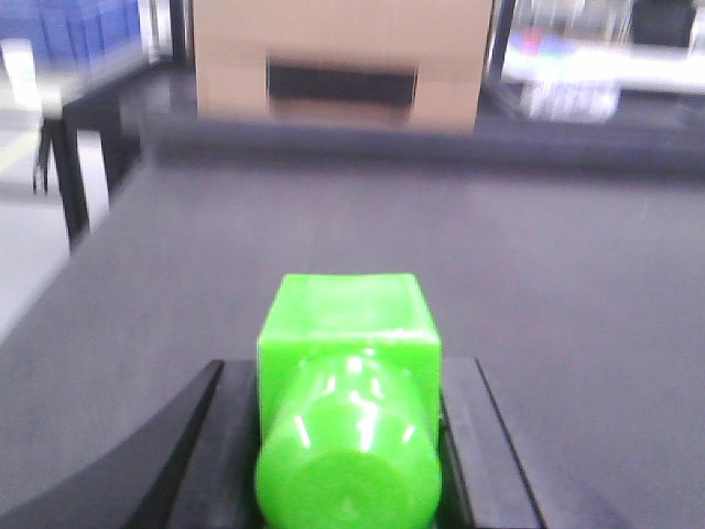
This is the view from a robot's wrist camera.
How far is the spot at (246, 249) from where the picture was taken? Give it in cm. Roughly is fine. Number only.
65
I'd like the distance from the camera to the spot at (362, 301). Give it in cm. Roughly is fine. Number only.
10
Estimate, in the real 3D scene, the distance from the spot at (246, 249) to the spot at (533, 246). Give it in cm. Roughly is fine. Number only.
36
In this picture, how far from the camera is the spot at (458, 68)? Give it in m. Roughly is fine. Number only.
0.85
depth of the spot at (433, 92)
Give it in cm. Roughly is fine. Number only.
86
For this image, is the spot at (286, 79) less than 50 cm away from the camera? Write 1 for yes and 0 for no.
0
